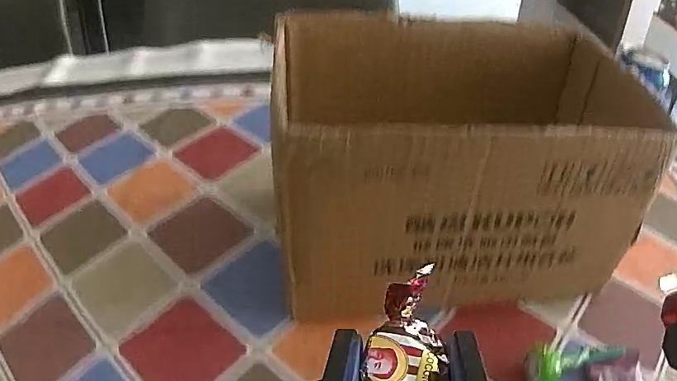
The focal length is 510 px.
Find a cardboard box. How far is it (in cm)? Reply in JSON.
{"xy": [499, 152], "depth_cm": 24.6}
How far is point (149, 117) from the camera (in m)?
0.490
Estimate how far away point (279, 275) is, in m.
0.352
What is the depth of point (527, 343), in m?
0.329
